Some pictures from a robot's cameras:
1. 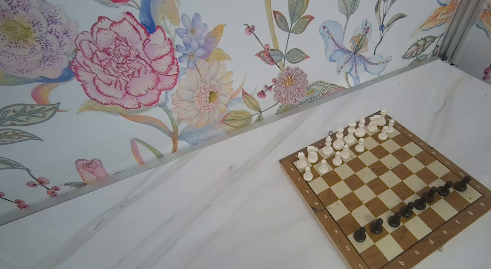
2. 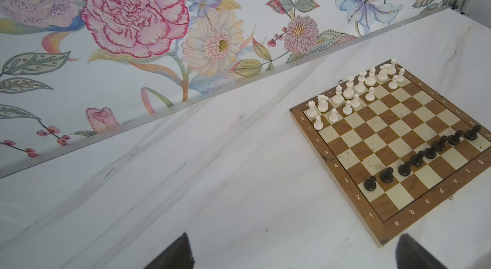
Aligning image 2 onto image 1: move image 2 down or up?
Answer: Down.
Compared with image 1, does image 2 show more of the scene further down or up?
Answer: Down.
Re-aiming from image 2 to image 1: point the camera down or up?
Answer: Up.
